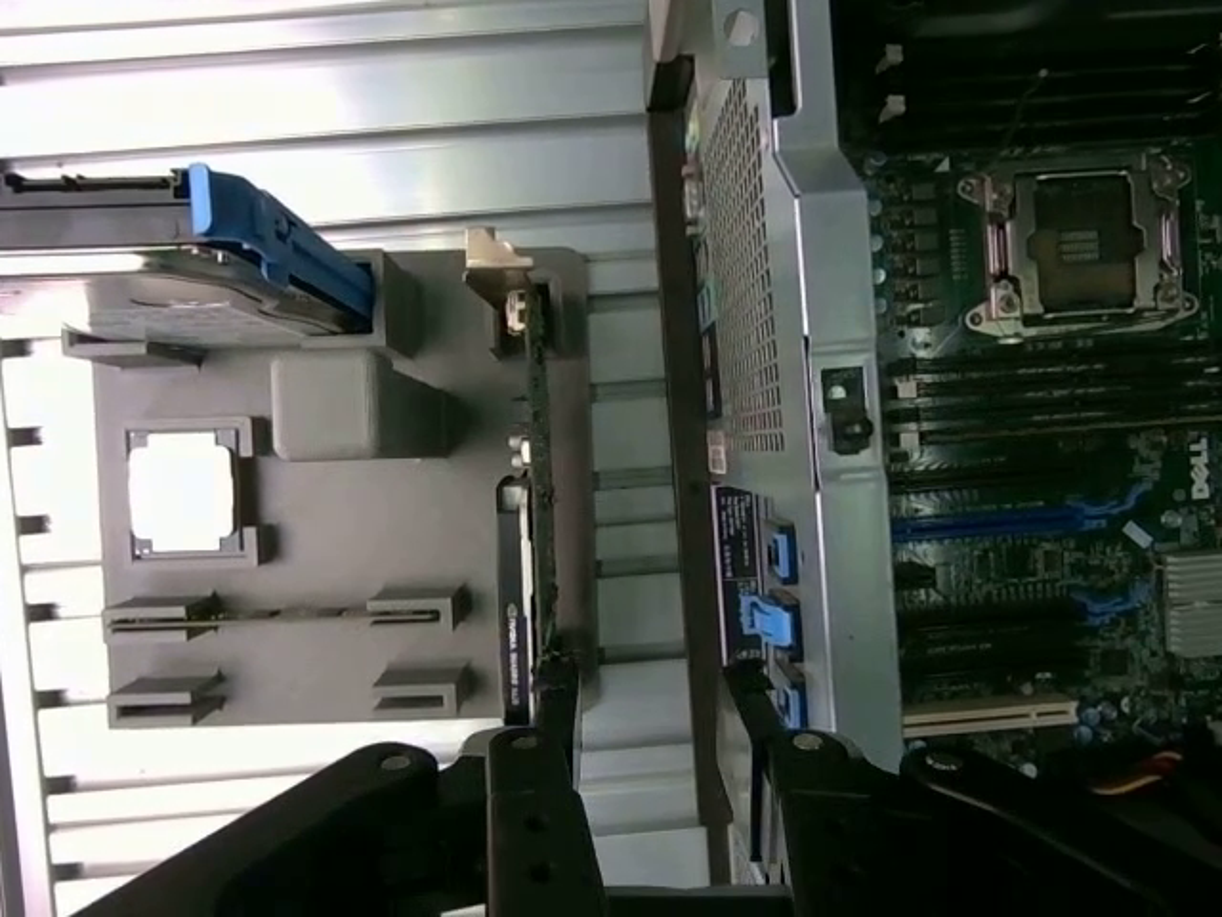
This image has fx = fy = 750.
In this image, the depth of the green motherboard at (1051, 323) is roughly 31.7 centimeters.
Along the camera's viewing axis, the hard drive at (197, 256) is 18.5 centimeters out.
